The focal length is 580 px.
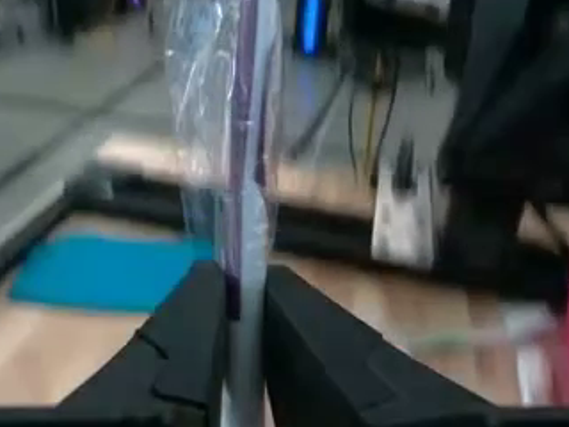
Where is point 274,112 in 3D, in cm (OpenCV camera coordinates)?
(-0.2, -1.9, 10.8)

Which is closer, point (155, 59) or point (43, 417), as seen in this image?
point (43, 417)

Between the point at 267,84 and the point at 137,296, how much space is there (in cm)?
36.3

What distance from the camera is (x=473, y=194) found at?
18.85 inches

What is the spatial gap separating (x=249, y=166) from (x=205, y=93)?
0.62 inches

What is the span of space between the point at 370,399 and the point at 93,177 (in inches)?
21.23

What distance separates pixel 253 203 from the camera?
104 millimetres

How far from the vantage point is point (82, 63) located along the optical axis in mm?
3363

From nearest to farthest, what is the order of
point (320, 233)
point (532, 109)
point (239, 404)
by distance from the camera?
point (239, 404) < point (532, 109) < point (320, 233)

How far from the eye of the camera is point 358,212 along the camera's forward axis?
0.57m

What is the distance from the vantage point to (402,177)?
1.970 ft

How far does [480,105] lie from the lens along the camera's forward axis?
20.5cm

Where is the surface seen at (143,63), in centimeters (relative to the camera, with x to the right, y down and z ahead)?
(-88.5, -94.0, 347.5)

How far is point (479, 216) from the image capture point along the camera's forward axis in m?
0.48

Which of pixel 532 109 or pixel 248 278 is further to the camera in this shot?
pixel 532 109

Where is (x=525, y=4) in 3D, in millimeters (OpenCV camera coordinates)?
(84, -74, 216)

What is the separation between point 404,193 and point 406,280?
0.11 meters

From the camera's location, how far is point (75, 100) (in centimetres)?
286.0

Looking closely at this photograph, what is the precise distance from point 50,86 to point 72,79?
17.1 centimetres

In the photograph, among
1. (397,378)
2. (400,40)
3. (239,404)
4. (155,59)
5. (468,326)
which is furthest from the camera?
(155,59)

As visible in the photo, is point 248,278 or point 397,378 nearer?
point 397,378

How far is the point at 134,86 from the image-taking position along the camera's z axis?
10.238 ft

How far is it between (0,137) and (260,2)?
2.65 m
